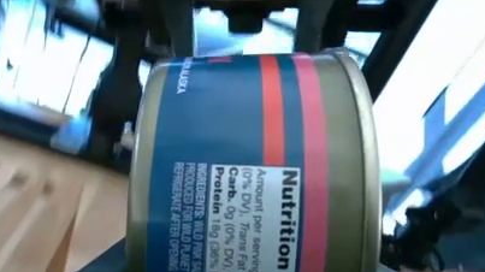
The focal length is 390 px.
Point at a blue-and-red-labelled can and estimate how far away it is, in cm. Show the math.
Location: (253, 230)
Edge pixels: (128, 206), (379, 221)
Span in pixels = sqrt((379 - 128)^2 + (221 - 206)^2) = 251 px
Physical span: about 4.4 cm
Depth = focal length * physical span / span in pixels = 390 * 4.4 / 251 = 6.8 cm
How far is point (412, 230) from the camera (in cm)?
71.3
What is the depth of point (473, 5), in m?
2.405
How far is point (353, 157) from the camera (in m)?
0.068
